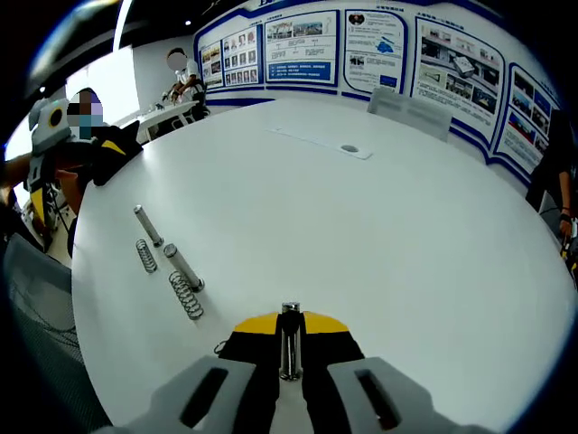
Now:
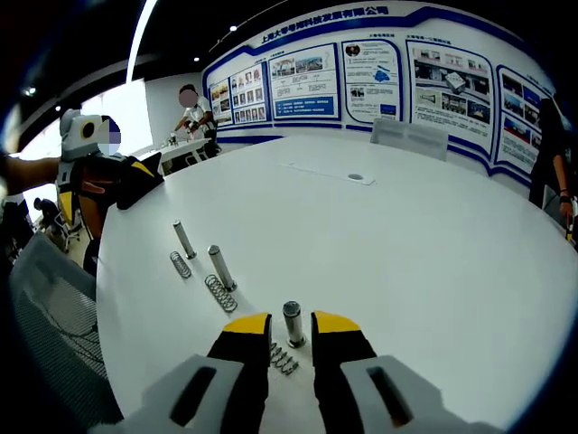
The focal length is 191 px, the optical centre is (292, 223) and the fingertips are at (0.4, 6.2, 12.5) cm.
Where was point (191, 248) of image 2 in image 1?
[158, 234]
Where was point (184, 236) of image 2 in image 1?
[148, 223]
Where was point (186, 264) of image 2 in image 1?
[152, 255]
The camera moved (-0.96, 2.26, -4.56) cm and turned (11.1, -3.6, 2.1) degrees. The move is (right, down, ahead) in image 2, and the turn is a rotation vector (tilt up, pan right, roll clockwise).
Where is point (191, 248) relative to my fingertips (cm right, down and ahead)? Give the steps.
Same point in image 1: (158, 234)
Lens distortion: noticeable, but triangulation still works here
Without the rotation = (158, 234) rotated by (-11.1, 3.6, -2.1) degrees = (172, 275)
Disparity in y = 275 - 248 = 27 px
Pixels from centre = 275 - 223 = 52 px
Depth = (focal length * move down - pixels from centre * move ahead) / disparity = (191 * 2.26 - 52 * (-4.56)) / 27 = (431.66 - (-237.12)) / 27 = 668.78 / 27 = 24.8 cm
Right of the camera: about -14.5 cm
Down from the camera: about 3.5 cm
Offset = (right, down, depth) - fingertips = (-14.5, 3.5, 24.8) - (0.4, 6.2, 12.5) = (-14.9, -2.7, 12.3) cm
Between the fingers? no
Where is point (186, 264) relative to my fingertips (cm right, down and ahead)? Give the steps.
Same point in image 1: (152, 255)
Lens distortion: noticeable, but triangulation still works here
Without the rotation = (152, 255) rotated by (-11.1, 3.6, -2.1) degrees = (165, 298)
Disparity in y = 298 - 264 = 34 px
Pixels from centre = 298 - 223 = 75 px
Depth = (focal length * move down - pixels from centre * move ahead) / disparity = (191 * 2.26 - 75 * (-4.56)) / 34 = (431.66 - (-342)) / 34 = 773.66 / 34 = 22.8 cm
Right of the camera: about -14.5 cm
Down from the camera: about 5.6 cm
Offset = (right, down, depth) - fingertips = (-14.5, 5.6, 22.8) - (0.4, 6.2, 12.5) = (-14.9, -0.6, 10.3) cm
Between the fingers? no
